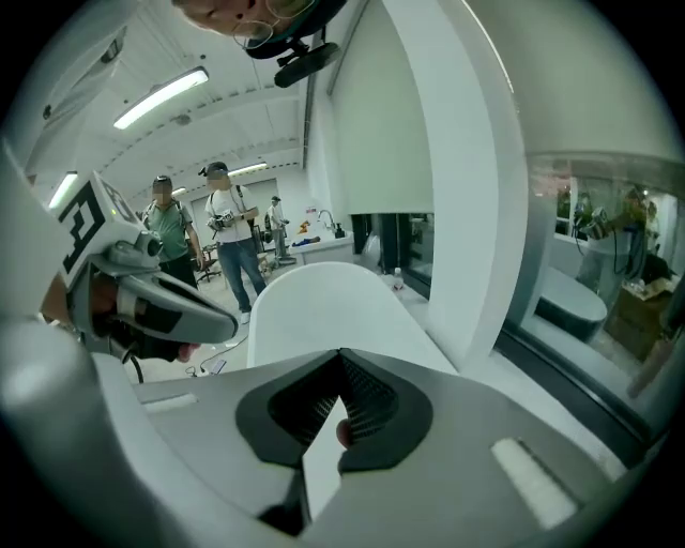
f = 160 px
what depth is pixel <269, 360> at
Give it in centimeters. 57 cm
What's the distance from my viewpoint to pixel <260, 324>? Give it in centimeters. 68 cm
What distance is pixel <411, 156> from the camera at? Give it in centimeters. 59 cm
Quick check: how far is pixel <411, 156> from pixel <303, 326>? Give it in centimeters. 104 cm
